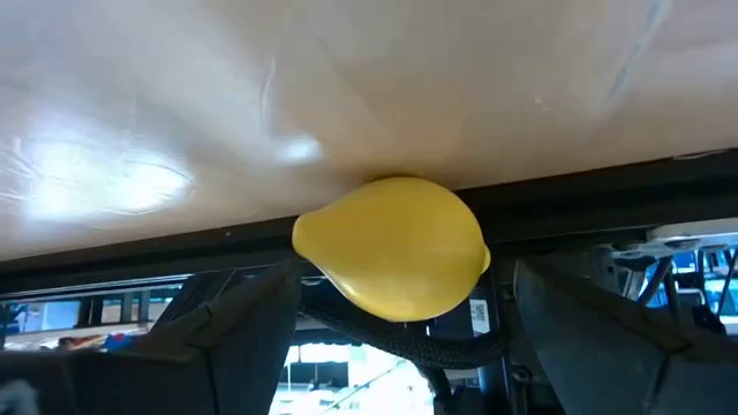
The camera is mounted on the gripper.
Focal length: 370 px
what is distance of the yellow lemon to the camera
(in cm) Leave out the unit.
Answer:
10.6
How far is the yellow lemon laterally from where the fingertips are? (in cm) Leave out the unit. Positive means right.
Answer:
-0.4
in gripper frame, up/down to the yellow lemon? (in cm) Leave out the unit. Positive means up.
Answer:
1.0
